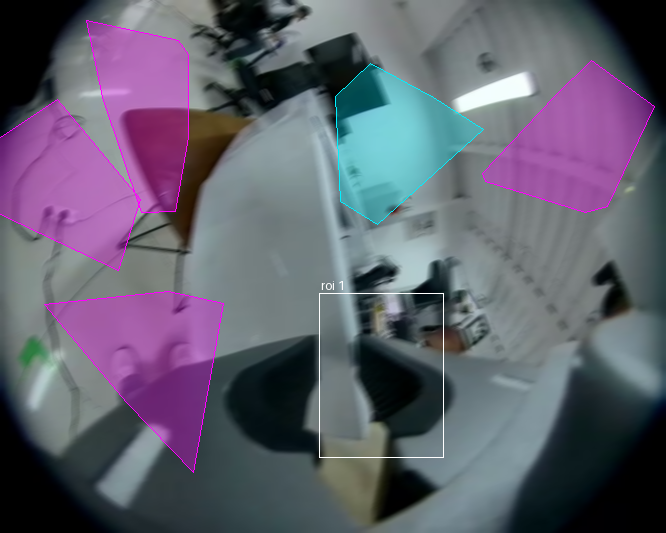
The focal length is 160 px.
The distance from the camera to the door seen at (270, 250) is 0.13 m.
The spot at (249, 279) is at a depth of 0.13 m.
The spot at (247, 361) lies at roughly 0.05 m from the camera.
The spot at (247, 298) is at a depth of 0.13 m.
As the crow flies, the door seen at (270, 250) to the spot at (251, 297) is 0.04 m.
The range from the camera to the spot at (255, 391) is 0.04 m.
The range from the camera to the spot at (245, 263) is 0.13 m.
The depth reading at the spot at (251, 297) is 0.13 m.
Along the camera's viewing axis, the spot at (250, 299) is 0.13 m out.
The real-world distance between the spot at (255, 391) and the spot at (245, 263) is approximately 0.12 m.
